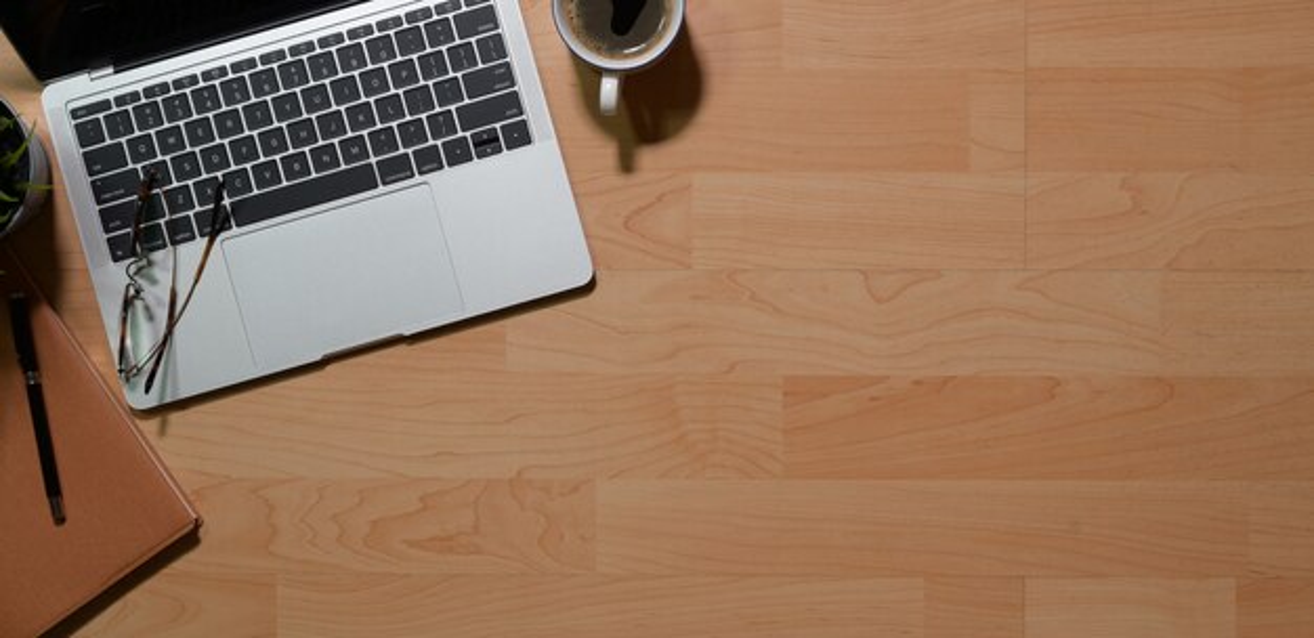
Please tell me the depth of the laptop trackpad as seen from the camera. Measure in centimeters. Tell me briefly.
I'd say 121 cm.

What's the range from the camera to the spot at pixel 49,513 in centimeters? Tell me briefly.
Depth: 123 cm.

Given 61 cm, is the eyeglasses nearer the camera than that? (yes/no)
No.

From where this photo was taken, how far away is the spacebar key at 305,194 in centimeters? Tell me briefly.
Around 121 cm.

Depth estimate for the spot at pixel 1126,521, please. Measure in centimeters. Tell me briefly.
Approximately 123 cm.

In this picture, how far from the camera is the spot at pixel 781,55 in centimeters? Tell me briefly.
The camera is 123 cm from the spot at pixel 781,55.

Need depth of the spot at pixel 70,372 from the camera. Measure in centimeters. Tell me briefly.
That's 123 cm.

